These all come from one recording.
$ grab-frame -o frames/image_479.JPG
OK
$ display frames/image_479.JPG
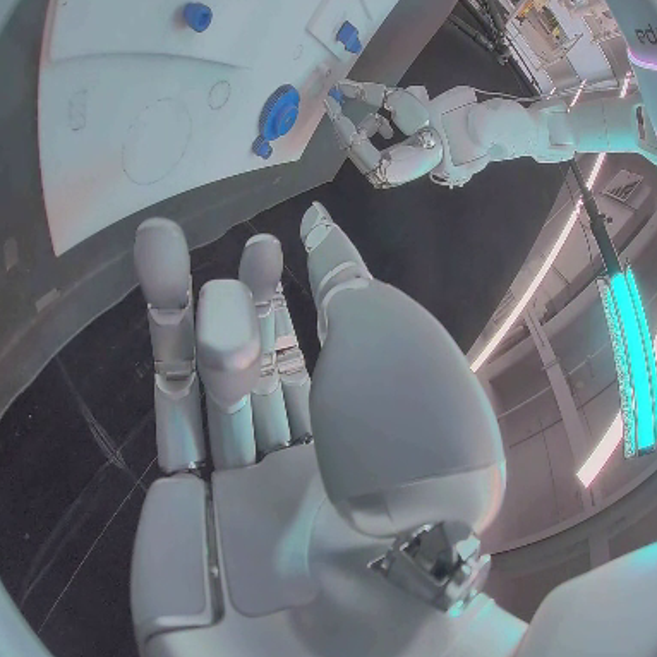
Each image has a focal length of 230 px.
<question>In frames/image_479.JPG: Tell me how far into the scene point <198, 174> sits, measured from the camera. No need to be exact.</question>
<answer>Around 20 cm</answer>
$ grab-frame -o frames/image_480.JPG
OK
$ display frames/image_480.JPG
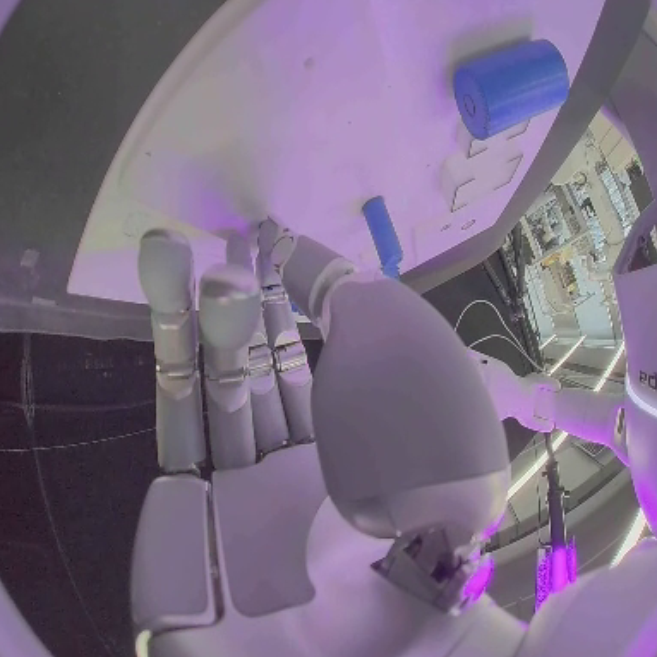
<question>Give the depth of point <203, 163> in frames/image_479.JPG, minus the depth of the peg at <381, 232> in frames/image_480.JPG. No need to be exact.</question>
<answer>5 cm</answer>
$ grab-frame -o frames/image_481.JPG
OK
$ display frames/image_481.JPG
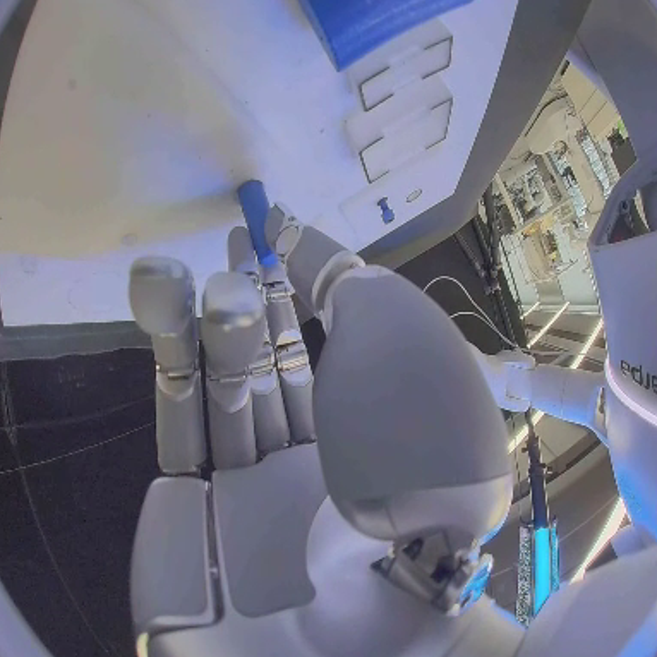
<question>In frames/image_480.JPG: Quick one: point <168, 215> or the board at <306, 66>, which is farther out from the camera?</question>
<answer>Point <168, 215></answer>
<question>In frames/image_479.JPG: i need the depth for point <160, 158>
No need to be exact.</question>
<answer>Around 14 cm</answer>
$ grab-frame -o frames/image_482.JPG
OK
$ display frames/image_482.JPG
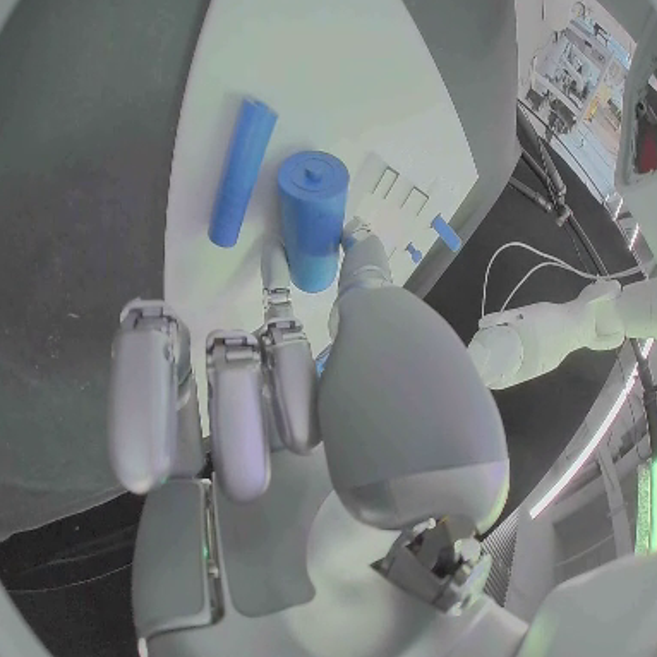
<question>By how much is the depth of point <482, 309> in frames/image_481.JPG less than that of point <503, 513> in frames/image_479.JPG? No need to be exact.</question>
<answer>88 cm</answer>
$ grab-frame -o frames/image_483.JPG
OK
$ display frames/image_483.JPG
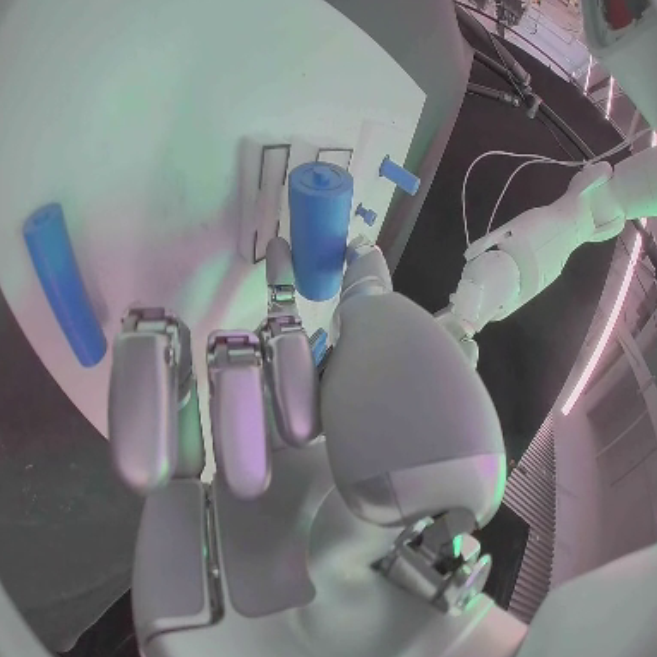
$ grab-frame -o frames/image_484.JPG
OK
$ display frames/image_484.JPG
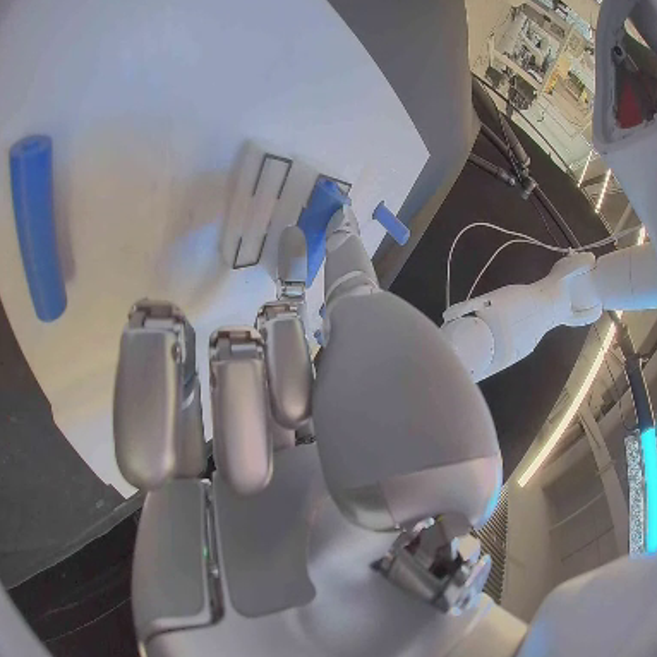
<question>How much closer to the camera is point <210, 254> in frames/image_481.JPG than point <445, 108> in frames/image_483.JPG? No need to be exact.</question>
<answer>16 cm</answer>
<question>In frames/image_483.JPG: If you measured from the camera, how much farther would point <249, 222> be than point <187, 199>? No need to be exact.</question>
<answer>Around 3 cm</answer>
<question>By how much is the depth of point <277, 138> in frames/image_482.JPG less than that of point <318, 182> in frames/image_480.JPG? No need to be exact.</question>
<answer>4 cm</answer>
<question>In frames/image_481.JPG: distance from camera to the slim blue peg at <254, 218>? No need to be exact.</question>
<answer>Around 12 cm</answer>
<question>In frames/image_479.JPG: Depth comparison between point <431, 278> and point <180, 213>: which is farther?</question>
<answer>Point <431, 278></answer>
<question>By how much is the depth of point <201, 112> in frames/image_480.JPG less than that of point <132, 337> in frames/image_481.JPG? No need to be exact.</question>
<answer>18 cm</answer>
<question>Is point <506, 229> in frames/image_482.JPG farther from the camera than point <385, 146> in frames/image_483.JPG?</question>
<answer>Yes</answer>
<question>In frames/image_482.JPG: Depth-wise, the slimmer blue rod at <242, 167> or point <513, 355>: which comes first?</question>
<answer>The slimmer blue rod at <242, 167></answer>
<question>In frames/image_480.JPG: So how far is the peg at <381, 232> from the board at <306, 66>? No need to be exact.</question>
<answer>Around 9 cm</answer>
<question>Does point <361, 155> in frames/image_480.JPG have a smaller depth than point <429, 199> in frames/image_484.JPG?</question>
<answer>Yes</answer>
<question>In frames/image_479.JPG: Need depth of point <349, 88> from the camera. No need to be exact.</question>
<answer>Around 26 cm</answer>
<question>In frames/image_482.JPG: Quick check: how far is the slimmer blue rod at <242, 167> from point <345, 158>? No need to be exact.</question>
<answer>Around 7 cm</answer>
